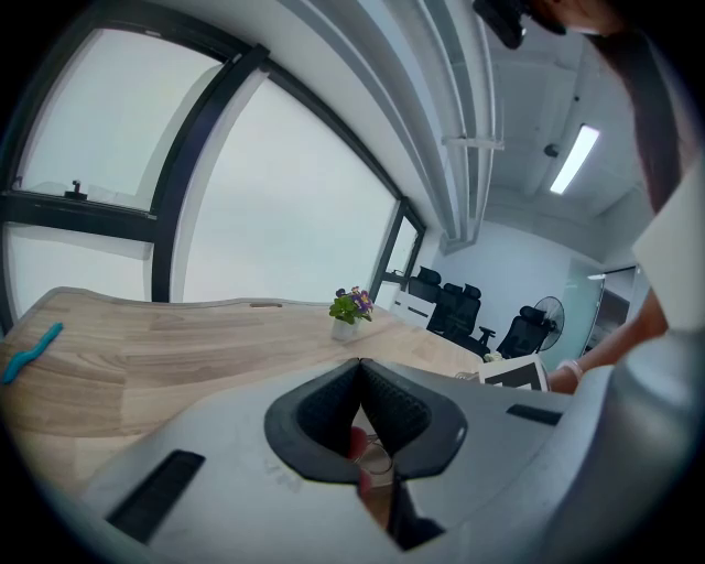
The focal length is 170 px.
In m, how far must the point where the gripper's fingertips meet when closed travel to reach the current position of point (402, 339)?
0.60

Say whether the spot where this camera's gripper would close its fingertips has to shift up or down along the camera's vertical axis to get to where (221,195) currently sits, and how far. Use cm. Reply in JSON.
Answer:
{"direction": "up", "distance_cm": 43.7}

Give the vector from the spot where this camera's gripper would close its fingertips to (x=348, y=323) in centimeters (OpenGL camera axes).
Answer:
(-2.6, -7.0, -35.2)

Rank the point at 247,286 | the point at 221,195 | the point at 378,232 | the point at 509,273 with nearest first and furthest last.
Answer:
the point at 221,195 < the point at 247,286 < the point at 378,232 < the point at 509,273

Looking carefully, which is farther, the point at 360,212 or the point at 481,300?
the point at 481,300

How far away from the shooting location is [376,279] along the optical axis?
68.60 inches

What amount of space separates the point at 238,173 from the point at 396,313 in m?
1.48

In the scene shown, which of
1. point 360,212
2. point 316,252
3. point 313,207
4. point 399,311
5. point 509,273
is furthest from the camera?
point 509,273

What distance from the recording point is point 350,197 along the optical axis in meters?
1.18

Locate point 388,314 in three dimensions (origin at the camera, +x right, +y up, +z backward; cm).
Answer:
(19.3, -20.2, -94.4)

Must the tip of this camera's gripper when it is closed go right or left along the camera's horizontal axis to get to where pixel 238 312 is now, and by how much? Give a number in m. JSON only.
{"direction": "left", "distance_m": 0.353}

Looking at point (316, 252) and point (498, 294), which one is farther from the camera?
point (498, 294)

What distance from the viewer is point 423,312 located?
4.287 feet

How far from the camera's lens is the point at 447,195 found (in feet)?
5.38

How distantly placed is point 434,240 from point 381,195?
1.26m

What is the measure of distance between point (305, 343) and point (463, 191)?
1.90 m

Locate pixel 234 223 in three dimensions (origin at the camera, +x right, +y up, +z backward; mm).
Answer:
(-582, 274, -673)

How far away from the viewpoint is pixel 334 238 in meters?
1.21

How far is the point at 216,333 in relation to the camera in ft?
1.01

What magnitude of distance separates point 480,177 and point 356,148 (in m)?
1.07

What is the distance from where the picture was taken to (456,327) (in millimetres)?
1785

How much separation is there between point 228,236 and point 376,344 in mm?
817

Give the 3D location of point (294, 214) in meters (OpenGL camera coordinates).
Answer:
(-0.354, 0.386, -0.906)

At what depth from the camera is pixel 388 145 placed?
0.93 m

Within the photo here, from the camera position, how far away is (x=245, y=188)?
65.2 centimetres

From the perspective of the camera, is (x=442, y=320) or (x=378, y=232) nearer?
(x=378, y=232)

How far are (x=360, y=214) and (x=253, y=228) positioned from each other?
85.1cm
